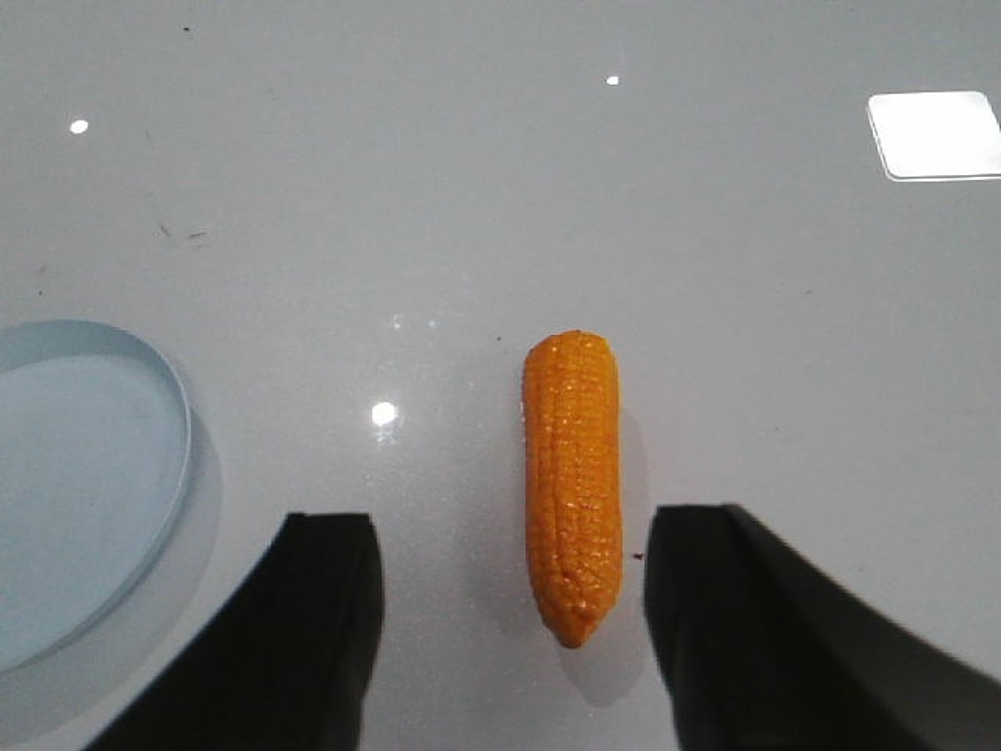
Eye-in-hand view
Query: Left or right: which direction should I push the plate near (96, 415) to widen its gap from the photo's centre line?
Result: left
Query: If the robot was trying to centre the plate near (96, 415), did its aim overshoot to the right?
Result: yes
